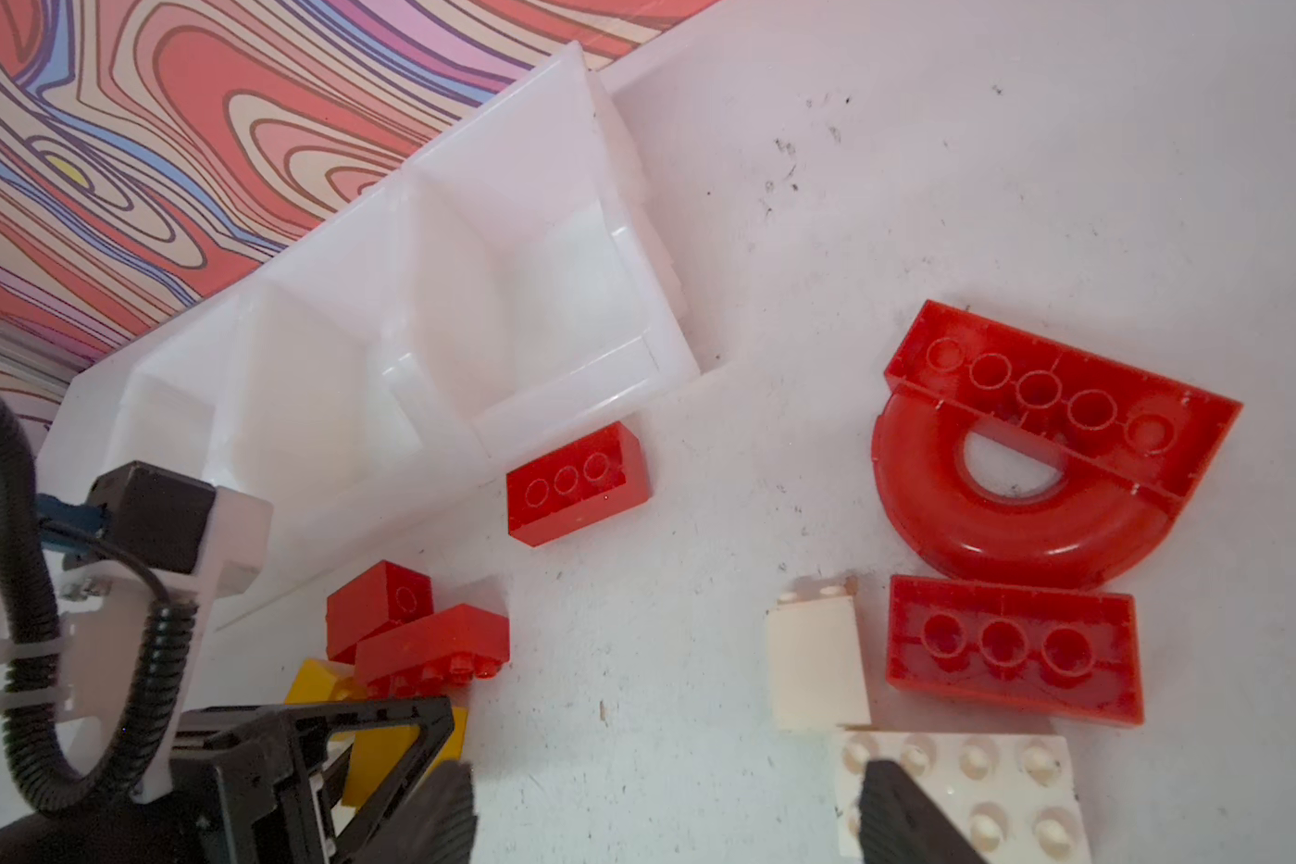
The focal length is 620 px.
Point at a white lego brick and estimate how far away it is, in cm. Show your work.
Pixel: (813, 629)
Opposite edges: (769, 667), (860, 654)
Size in the image = √((860 - 769)² + (667 - 654)²) = 92 px
Physical size ≈ 3.1 cm
Distance = focal length · physical size / size in the image = 620 · 3.1 / 92 = 20.9 cm
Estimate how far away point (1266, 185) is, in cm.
22.0
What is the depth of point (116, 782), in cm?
15.7
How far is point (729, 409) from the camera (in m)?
0.285
